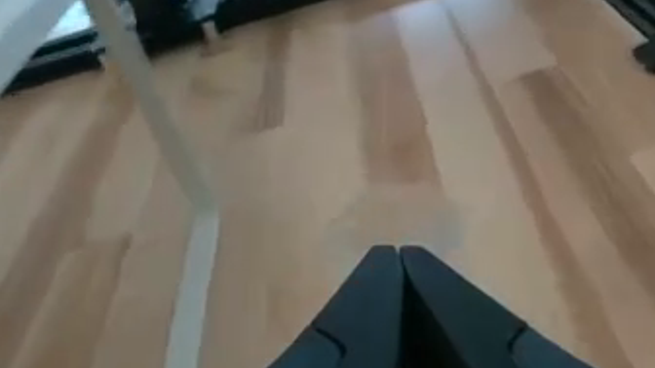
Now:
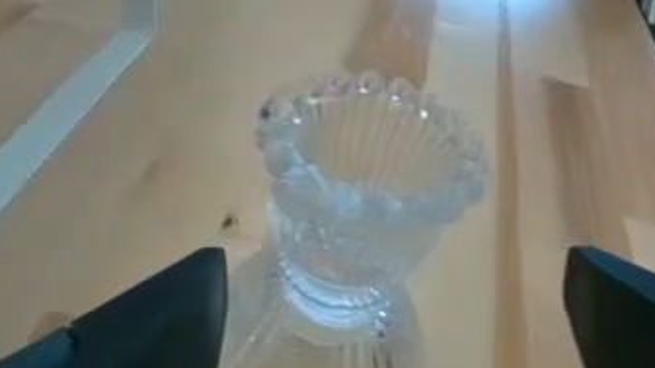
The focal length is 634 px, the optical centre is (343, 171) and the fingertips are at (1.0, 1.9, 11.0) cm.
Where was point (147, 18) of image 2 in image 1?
[209, 201]
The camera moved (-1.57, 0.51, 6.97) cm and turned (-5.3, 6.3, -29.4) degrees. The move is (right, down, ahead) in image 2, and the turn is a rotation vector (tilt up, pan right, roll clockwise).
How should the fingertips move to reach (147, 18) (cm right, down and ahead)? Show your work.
Match in image 1: (209, 201)
Lens distortion: small
Corrected for the turn = (209, 201) rotated by (5.3, -6.3, 29.4) degrees = (154, 55)
Parallax in y = 55 - 18 = 37 px
Pixels from centre = 55 - 171 = -116 px
Depth = (focal length * move down - pixels from centre * move ahead) / parallax = (634 * 0.51 - (-116) * 6.97) / 37 = (323.34 - (-808.52)) / 37 = 1131.86 / 37 = 30.6 cm
Right of the camera = (x - centre x) * depth / focal length = (147 - 343) * 30.6 / 634 = -9.5 cm
Down from the camera = (y - centre y) * depth / focal length = (18 - 171) * 30.6 / 634 = -7.4 cm
Offset = (right, down, depth) - fingertips = (-9.5, -7.4, 30.6) - (1.0, 1.9, 11.0) = (-10.5, -9.3, 19.6) cm
Between the fingers? no
